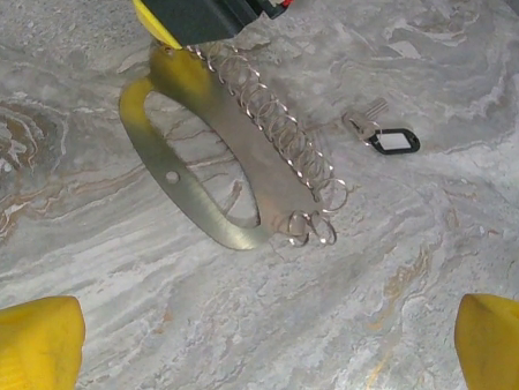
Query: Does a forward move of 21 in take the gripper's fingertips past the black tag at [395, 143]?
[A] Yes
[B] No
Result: A
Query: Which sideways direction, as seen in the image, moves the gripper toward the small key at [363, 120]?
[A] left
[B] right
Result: B
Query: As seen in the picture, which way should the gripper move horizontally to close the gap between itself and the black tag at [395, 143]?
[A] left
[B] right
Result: B
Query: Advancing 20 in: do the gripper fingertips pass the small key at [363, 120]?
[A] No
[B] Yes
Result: B
